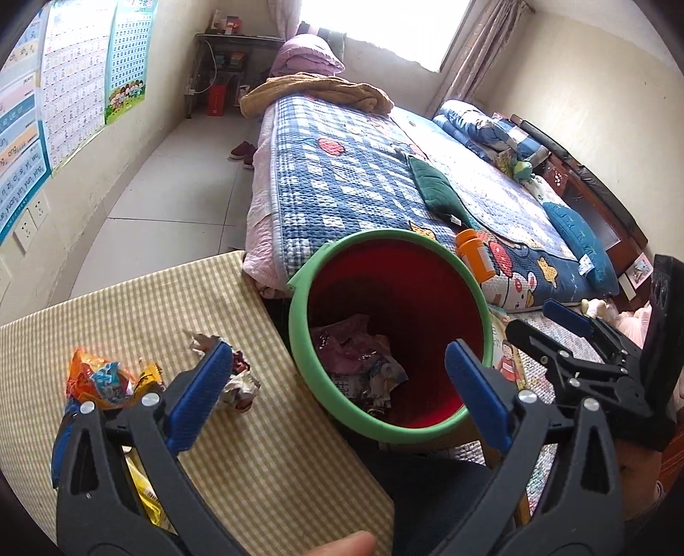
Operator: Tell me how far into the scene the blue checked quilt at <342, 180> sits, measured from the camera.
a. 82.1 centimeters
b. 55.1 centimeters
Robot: b. 55.1 centimeters
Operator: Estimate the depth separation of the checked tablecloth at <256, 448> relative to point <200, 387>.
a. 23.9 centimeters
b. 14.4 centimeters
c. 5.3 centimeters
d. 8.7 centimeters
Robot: b. 14.4 centimeters
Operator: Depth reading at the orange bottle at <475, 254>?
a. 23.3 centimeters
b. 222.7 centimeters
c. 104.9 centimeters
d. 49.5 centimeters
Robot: d. 49.5 centimeters
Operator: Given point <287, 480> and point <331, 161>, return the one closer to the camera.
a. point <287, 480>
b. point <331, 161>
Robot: a. point <287, 480>
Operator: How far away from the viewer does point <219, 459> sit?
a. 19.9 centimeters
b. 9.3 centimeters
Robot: a. 19.9 centimeters
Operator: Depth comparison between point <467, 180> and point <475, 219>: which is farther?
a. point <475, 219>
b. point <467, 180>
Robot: b. point <467, 180>
